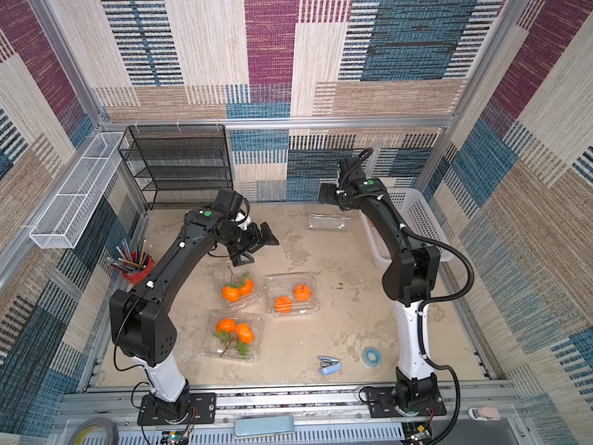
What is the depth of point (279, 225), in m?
1.17
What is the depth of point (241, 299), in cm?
88.2
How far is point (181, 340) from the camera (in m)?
0.87
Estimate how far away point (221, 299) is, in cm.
88.9
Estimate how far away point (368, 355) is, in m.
0.83
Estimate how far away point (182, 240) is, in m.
0.55
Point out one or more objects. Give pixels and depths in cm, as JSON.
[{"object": "orange in middle container", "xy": [302, 292], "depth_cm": 91.3}, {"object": "blue tape roll", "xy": [371, 357], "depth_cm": 83.0}, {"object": "orange in middle container", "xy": [283, 304], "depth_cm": 88.8}]
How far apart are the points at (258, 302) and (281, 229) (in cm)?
33.2
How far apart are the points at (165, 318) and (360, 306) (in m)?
0.68
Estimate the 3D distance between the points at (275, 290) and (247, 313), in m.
0.12
